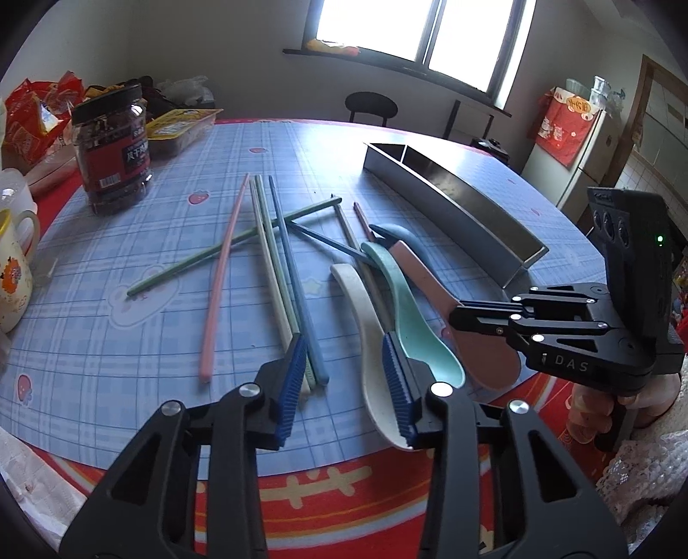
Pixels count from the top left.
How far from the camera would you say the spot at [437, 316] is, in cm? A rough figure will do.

Approximately 20 centimeters.

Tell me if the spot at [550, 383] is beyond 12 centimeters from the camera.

yep

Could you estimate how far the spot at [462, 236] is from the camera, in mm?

It's roughly 272 millimeters from the lens.

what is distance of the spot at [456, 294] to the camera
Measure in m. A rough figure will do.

It's 0.22 meters away.

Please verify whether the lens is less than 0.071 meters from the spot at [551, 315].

nope

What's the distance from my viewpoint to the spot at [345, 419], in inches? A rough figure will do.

The camera is 5 inches from the spot at [345, 419].

